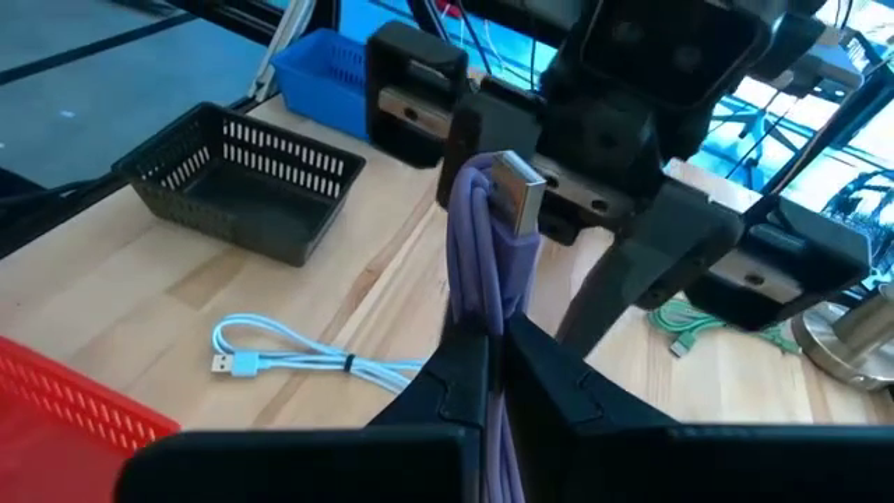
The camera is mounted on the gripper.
Judging by the image, how wide do you think the metal USB plug at 520,183 is (metres)?
about 0.011 meters

In terms of distance to the camera, which is greater: the red basket at 76,426 or the black basket at 238,179?
the black basket

How long is the metal USB plug at 520,183 in reality (metres)?
about 0.017 meters

Give the 3D distance separating the red basket at 76,426 and the metal USB plug at 520,183. I need it in metres.
about 0.301 meters

What depth does the camera see the metal USB plug at 520,183 at (metres)?
about 0.093 meters

